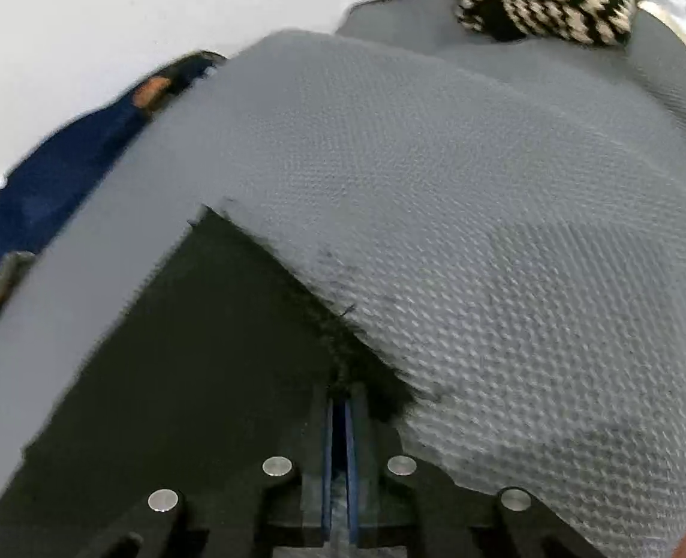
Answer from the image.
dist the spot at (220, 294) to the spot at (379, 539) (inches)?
6.7 in
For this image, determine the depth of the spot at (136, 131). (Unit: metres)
0.431 m
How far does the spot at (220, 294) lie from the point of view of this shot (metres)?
0.207 m
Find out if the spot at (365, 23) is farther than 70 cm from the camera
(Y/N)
N
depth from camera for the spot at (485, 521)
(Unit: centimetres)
5.9 cm
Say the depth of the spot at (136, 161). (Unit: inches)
15.3 in
